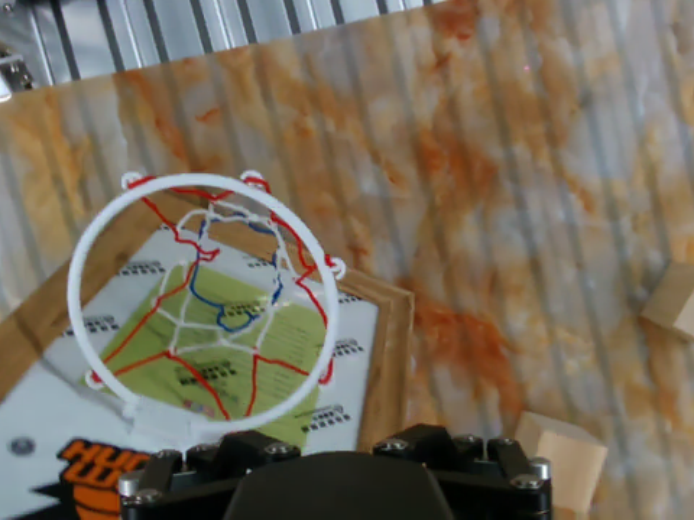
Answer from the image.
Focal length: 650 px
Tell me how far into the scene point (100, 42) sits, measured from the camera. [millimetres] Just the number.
576
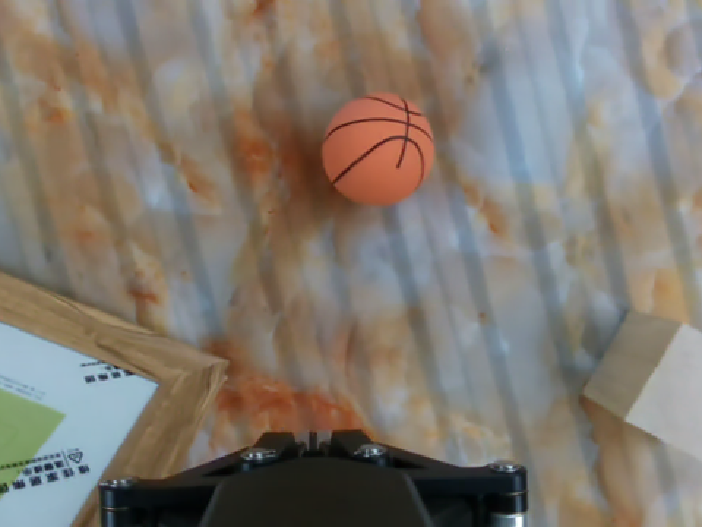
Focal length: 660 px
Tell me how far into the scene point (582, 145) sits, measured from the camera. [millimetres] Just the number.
393
